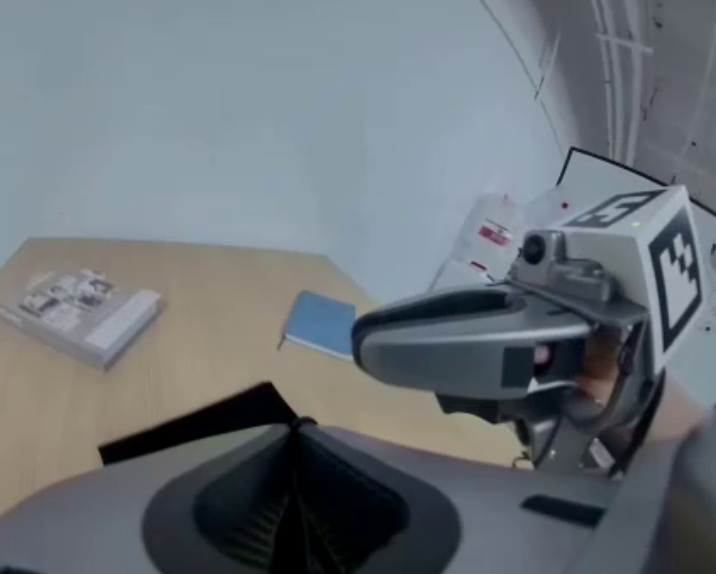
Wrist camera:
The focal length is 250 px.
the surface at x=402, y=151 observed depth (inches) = 39.0
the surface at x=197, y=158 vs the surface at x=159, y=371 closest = surface at x=159, y=371
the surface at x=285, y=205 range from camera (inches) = 31.8
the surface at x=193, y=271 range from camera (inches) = 20.7
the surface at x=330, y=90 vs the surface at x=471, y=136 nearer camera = surface at x=330, y=90
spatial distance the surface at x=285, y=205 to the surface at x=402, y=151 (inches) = 21.0
